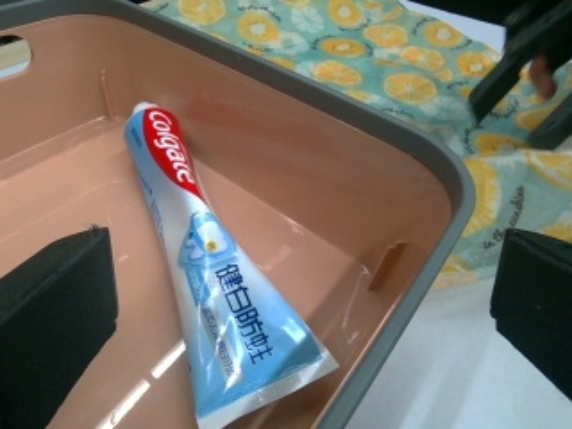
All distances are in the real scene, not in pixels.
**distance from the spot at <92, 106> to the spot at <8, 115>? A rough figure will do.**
Roughly 6 centimetres.

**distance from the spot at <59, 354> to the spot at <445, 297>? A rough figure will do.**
Roughly 20 centimetres.

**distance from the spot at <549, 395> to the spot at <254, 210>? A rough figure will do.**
Roughly 18 centimetres.

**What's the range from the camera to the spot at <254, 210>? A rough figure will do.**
Roughly 24 centimetres.

